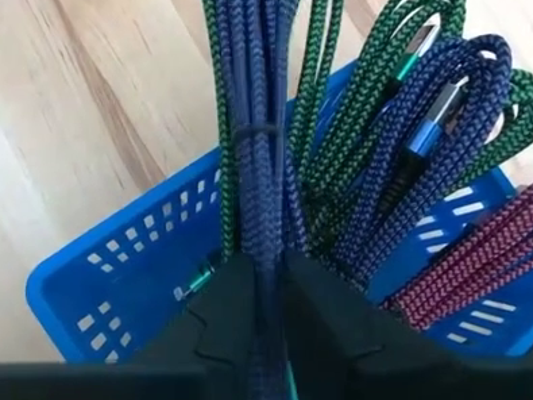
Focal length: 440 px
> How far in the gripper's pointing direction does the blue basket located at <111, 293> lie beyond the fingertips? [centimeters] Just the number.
5.0
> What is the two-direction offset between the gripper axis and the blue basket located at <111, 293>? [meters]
0.056 to the left, then 0.040 down
